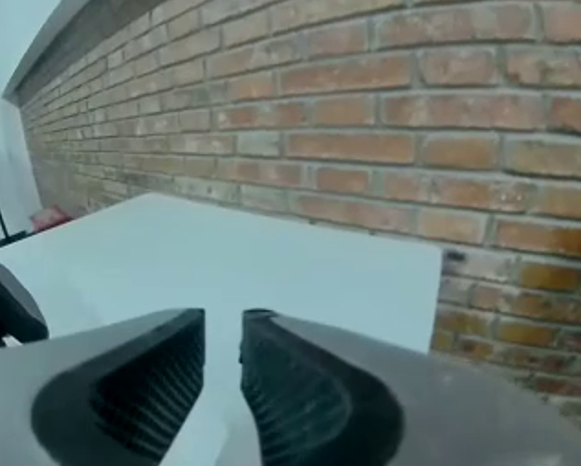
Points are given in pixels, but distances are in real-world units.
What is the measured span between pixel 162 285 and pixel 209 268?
8.2 centimetres

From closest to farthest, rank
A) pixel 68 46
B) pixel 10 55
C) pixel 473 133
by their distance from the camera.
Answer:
1. pixel 473 133
2. pixel 68 46
3. pixel 10 55

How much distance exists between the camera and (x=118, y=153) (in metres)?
0.84

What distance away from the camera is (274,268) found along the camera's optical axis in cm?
44.9

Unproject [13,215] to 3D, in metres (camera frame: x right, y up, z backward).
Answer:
(-2.329, 0.022, -1.650)

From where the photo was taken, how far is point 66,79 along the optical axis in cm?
85.9

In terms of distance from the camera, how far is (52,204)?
5.294 feet

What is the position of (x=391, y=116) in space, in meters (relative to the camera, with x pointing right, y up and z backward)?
(0.166, 0.176, -0.413)

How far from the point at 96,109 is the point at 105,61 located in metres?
0.21

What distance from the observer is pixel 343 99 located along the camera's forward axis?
43.4 centimetres

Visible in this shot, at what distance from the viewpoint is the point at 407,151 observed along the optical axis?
0.43 meters

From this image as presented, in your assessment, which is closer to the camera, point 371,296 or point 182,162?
point 371,296

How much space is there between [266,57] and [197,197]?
0.41m

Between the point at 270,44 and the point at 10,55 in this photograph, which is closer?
the point at 270,44

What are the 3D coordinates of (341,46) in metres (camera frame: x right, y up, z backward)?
(0.097, 0.295, -0.392)

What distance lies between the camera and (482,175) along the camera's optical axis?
1.284 ft

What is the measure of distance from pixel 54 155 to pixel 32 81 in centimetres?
55.7

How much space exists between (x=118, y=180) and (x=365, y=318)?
3.204ft

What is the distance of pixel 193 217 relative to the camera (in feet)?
2.06

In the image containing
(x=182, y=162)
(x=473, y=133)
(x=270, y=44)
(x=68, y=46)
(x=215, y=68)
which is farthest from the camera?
(x=68, y=46)

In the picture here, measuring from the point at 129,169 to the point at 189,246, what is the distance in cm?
54.6

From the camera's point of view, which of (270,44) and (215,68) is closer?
(270,44)

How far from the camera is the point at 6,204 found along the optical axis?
157.3 centimetres
